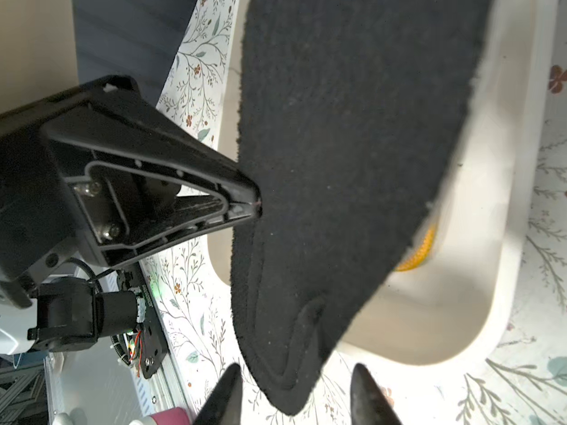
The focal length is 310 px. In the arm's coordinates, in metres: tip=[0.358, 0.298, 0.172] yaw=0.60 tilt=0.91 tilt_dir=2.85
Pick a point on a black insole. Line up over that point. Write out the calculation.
Black insole: at (368, 20)
Where the gripper would land: (323, 372)
Gap right in the picture ≈ 0.043 m
Gap up in the picture ≈ 0.074 m
Picture right, in the arm's axes = (cos(yaw), sin(yaw)) = (cos(0.60), sin(0.60)) = (0.825, 0.565)
Picture up, in the arm's axes = (-sin(yaw), cos(yaw)) = (-0.565, 0.825)
Move = gap right · picture right + gap up · picture up = 0.043 · (0.825, 0.565) + 0.074 · (-0.565, 0.825) = (-0.006, 0.085) m
New position = tip + move = (0.358, 0.298) + (-0.006, 0.085) = (0.352, 0.383) m
Length of the move = √((-0.006)² + 0.085²) = 0.085 m
Lined up already (within 0.02 m)? 0.085 ≥ 0.02, so no
